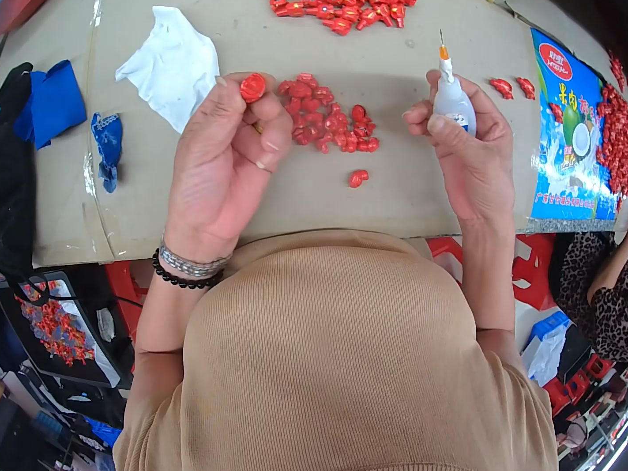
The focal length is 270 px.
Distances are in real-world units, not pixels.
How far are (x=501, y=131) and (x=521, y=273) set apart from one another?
129.8cm

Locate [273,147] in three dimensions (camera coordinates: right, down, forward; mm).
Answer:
(-25, -55, 163)

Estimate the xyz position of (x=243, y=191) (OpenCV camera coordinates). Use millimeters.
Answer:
(-51, -32, 190)

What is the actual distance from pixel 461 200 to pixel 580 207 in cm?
36.7

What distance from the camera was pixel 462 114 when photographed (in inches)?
6.54

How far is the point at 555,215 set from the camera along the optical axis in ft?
1.01

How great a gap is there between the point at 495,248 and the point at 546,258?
34.07 inches

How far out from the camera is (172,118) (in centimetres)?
20.4

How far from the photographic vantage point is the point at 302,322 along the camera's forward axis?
179mm

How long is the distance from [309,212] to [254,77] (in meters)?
0.15

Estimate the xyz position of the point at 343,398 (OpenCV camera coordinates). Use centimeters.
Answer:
(1.7, 9.8, 14.3)

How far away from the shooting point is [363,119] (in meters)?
0.23

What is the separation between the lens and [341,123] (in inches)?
8.55

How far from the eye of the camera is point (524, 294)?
2.756 feet

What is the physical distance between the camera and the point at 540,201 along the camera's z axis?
0.961 feet

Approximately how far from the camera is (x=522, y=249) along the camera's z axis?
1.10m

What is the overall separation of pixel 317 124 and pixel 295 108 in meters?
0.02
